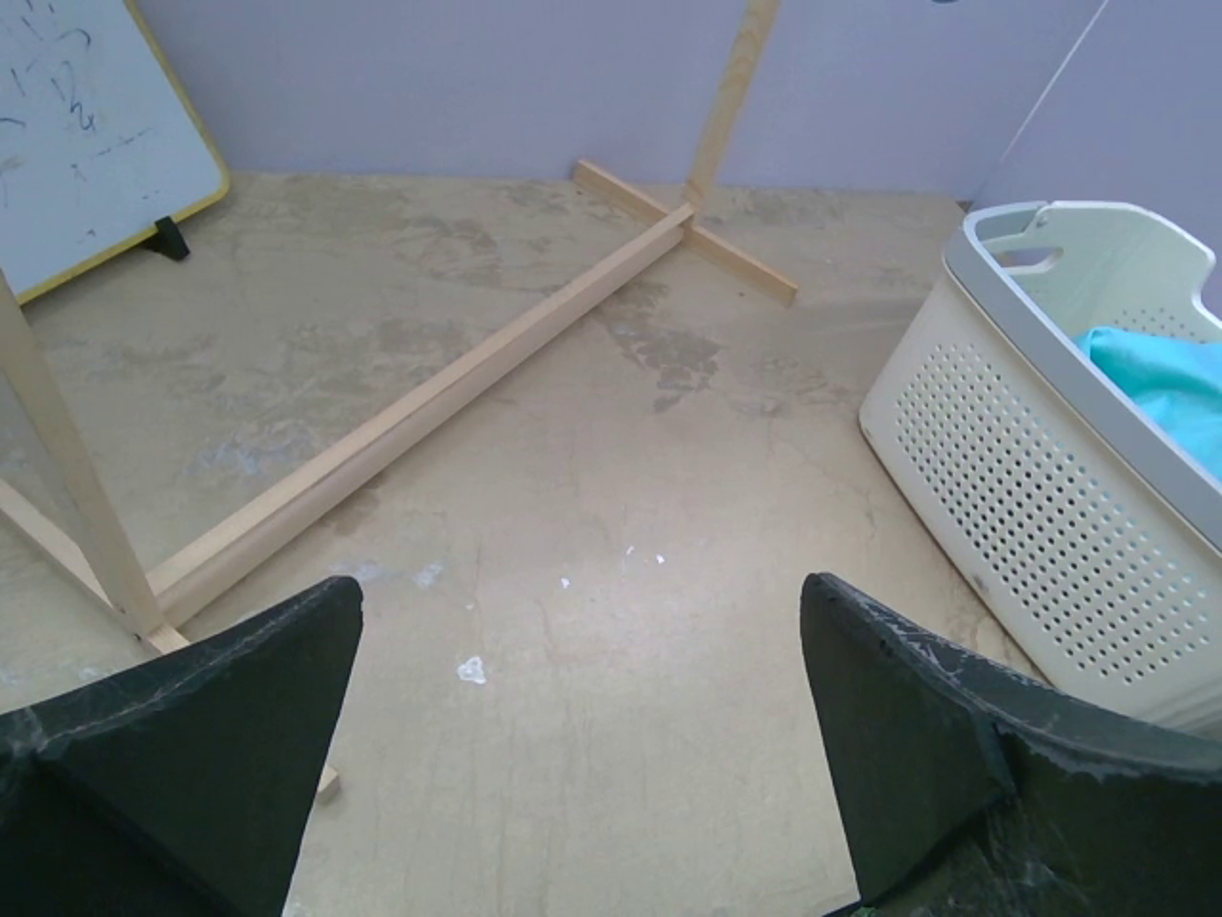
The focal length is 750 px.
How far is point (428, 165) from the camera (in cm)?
73.7
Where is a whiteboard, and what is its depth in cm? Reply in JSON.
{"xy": [107, 153], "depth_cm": 54.1}
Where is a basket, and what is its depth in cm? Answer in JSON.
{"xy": [1075, 516], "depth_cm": 46.7}
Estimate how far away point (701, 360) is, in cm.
66.0
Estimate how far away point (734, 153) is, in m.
0.847
